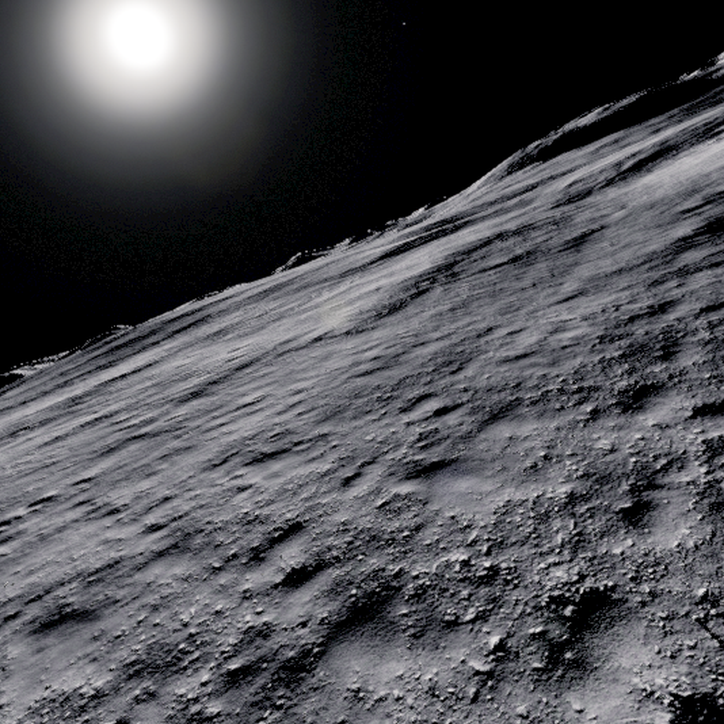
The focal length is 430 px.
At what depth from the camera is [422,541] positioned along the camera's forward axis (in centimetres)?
511

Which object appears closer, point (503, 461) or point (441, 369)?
point (503, 461)

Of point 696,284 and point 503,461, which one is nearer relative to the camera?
point 503,461

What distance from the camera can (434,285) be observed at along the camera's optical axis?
68.2 ft

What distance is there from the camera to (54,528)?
991 cm

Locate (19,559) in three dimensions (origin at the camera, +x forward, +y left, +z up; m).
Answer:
(8.99, 6.91, -4.02)

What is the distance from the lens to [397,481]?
21.3 feet

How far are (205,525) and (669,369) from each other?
817 centimetres

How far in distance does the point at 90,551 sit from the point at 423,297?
14940mm

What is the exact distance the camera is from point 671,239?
44.8 ft

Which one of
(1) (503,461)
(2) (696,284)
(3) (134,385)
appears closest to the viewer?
(1) (503,461)

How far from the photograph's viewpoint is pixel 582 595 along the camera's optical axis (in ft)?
12.2

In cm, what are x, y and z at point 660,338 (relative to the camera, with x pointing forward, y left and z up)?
(794, -567, 44)

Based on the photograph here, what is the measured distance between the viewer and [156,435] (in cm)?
1436

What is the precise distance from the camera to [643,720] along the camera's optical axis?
2.74 metres

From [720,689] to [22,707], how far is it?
23.0 ft

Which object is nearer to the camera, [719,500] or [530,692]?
[530,692]

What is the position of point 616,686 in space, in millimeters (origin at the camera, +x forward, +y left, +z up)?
(2985, -1890, -2412)

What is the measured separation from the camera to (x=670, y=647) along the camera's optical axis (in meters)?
3.09

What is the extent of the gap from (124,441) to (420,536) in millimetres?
13480

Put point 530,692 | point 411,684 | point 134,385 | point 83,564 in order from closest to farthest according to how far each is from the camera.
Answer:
point 530,692, point 411,684, point 83,564, point 134,385

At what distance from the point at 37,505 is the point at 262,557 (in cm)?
959

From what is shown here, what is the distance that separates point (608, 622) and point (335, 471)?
4.84 metres
